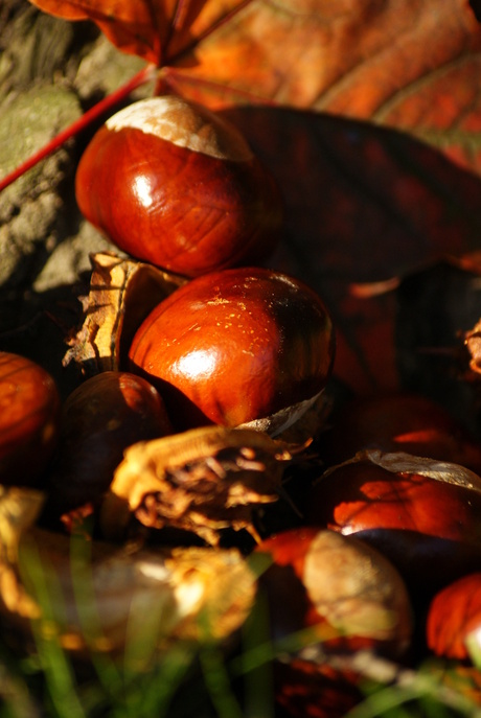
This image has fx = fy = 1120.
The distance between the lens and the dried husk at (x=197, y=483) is 6.3 inches.
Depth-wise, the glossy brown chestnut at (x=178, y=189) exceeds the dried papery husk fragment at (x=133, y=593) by 1.5 inches.
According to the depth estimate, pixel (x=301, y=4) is 8.4 inches from the camera.
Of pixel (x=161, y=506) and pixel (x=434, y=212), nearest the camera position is pixel (x=161, y=506).
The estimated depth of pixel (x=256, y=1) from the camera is 8.4 inches.
